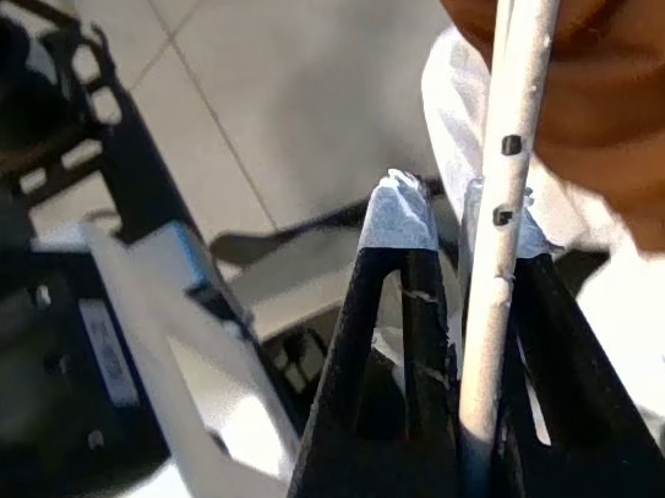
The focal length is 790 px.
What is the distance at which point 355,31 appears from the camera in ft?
3.342

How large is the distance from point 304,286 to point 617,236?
0.309 meters

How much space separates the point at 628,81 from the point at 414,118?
2.079 feet

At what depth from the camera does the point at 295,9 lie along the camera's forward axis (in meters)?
1.084

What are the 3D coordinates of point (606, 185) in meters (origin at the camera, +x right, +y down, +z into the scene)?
(0.136, -0.032, 0.385)

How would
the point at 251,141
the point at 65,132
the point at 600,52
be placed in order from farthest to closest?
the point at 251,141
the point at 65,132
the point at 600,52

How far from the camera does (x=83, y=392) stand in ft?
0.849

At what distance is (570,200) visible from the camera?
0.486 metres

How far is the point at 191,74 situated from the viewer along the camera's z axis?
3.967ft

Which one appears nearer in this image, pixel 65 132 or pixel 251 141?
pixel 65 132

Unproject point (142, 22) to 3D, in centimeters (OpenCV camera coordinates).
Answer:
(-30.3, -36.6, 129.1)

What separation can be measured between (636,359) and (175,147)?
0.906 meters

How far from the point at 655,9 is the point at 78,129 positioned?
0.441 metres

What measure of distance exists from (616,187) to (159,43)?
1.012m

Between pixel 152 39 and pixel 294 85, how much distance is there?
32.5 cm

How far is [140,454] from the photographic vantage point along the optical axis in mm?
254

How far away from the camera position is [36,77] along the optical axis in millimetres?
569

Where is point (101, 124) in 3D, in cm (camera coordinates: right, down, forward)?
(-17.8, -9.8, 62.7)

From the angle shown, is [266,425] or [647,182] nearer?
[647,182]

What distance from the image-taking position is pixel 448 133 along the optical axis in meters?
0.520

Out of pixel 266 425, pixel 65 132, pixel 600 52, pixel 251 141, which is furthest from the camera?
pixel 251 141

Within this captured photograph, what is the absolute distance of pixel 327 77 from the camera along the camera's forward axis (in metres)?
1.040

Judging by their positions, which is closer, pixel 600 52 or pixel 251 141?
pixel 600 52
